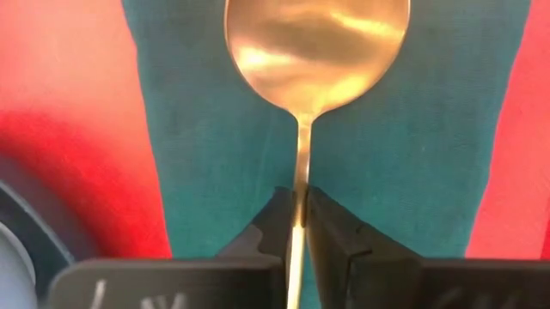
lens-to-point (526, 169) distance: 107 millimeters
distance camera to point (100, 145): 136 millimeters
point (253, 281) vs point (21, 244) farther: point (21, 244)
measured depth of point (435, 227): 118 millimeters
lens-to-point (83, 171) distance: 142 millimeters
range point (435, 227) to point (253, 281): 111 millimeters
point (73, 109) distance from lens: 133 millimeters
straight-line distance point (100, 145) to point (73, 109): 21 millimeters
